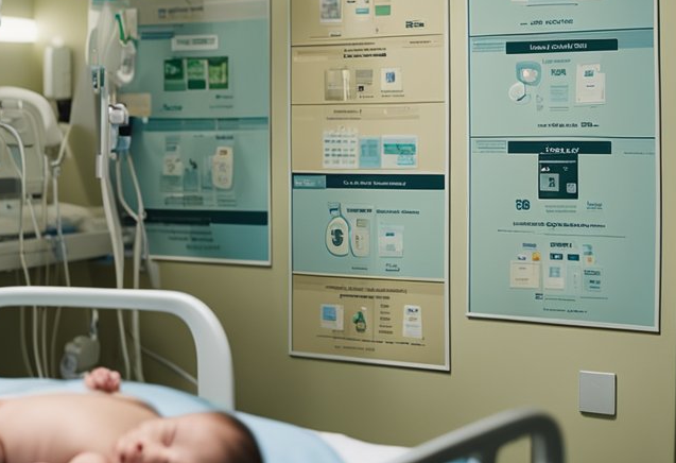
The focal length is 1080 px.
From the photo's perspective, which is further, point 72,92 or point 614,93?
point 72,92

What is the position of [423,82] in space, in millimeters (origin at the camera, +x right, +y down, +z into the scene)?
(235, -411, 2985)

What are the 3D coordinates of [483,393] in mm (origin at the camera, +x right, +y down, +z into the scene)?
(389, 435, 2964)

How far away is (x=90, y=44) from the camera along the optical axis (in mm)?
3115

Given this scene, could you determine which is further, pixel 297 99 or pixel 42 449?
pixel 297 99

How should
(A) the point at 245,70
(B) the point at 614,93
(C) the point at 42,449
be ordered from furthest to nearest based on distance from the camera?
(A) the point at 245,70, (B) the point at 614,93, (C) the point at 42,449

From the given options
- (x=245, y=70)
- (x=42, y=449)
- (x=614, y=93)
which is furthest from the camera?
(x=245, y=70)

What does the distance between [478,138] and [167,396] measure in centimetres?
147

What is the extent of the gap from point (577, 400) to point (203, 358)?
1.30 meters

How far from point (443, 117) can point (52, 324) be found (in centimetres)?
159

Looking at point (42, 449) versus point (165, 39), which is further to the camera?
point (165, 39)

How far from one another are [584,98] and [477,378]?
0.80m

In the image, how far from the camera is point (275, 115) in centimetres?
324

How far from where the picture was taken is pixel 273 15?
322cm

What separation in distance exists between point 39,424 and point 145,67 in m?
2.16

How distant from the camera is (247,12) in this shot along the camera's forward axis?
3.26 m

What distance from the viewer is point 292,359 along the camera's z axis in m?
3.26

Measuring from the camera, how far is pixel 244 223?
3313 mm

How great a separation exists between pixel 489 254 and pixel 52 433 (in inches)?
65.9

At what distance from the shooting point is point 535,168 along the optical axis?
284 centimetres

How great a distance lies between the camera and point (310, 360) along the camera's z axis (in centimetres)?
323

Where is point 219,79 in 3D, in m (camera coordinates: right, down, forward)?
(-0.37, -0.47, 3.33)

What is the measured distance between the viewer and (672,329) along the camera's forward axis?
2.69 meters
